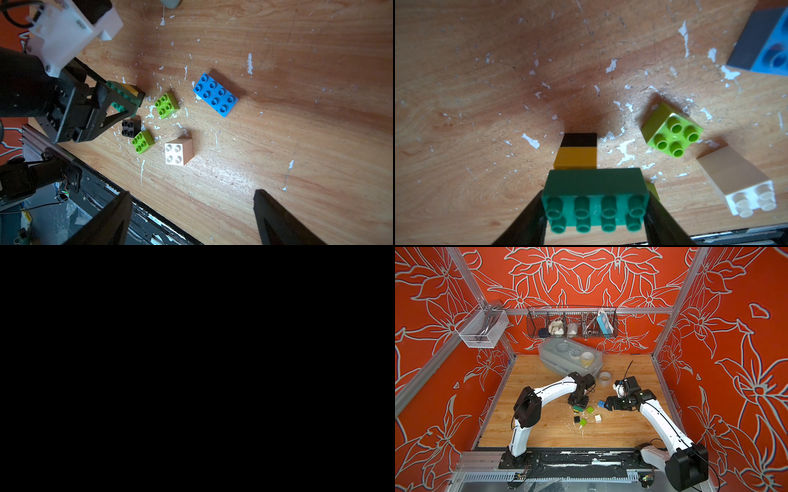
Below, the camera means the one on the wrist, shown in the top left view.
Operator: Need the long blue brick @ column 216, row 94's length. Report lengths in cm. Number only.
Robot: 6.3
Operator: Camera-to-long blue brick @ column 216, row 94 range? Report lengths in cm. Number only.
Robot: 20.0
